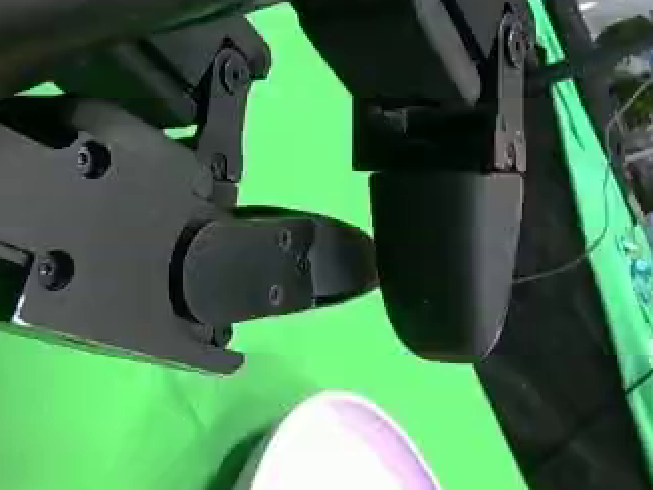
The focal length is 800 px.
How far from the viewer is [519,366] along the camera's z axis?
1028mm

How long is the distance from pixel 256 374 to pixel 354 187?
0.648ft

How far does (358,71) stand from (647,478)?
1.01 metres

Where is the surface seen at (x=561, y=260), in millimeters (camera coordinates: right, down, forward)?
(295, 19, 976)

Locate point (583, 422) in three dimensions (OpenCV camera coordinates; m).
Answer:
(0.332, 0.230, 1.015)

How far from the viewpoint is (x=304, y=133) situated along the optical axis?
0.45m

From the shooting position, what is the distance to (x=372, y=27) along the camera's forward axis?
0.12m

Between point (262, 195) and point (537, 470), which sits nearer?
point (262, 195)

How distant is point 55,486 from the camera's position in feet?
0.71

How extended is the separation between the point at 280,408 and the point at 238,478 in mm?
67

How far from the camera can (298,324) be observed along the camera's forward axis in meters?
0.37

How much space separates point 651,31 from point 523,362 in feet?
1.47

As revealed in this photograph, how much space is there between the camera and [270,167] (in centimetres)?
39.4

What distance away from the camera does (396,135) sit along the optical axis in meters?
0.14

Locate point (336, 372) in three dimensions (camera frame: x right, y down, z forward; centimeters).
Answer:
(0.6, 6.0, 38.3)

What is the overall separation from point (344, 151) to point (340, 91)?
6.1cm

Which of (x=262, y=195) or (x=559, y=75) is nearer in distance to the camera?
(x=262, y=195)

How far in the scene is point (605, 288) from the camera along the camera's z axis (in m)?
0.97

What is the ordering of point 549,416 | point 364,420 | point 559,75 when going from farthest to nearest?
point 549,416, point 559,75, point 364,420

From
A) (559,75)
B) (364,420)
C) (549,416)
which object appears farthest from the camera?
(549,416)

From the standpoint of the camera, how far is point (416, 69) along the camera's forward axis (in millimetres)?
127

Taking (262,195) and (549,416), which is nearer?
(262,195)

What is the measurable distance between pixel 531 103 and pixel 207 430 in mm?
761
